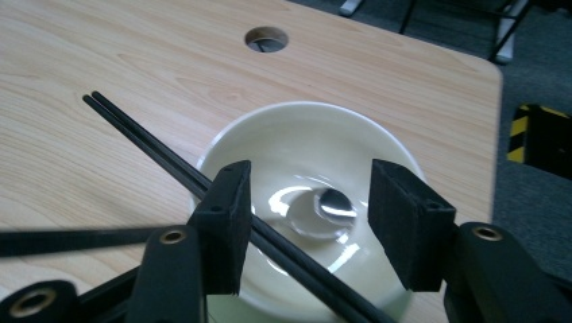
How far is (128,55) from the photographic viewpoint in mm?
303

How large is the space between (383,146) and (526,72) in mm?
1569

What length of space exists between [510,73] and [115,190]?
63.36 inches

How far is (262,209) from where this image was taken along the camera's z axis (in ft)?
0.634

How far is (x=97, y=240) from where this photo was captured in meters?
0.101

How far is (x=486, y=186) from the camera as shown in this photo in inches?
9.27

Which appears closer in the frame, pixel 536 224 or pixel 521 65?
pixel 536 224

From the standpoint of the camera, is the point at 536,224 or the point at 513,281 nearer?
the point at 513,281

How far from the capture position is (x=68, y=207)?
0.211 meters

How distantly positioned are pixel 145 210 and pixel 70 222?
50 mm

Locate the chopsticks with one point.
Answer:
[149, 139]

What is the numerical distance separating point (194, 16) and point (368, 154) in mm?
282

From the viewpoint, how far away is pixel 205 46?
1.039ft

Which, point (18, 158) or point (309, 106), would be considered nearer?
point (309, 106)

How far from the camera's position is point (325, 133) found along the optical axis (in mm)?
190

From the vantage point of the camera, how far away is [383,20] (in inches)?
56.79

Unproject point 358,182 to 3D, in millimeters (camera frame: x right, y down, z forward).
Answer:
(49, 14, 197)

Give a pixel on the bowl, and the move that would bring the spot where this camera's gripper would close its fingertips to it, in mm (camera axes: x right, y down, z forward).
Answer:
[317,141], offset (12, -19, 81)

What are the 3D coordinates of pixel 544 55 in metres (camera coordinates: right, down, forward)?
(1.216, -0.497, 1.370)
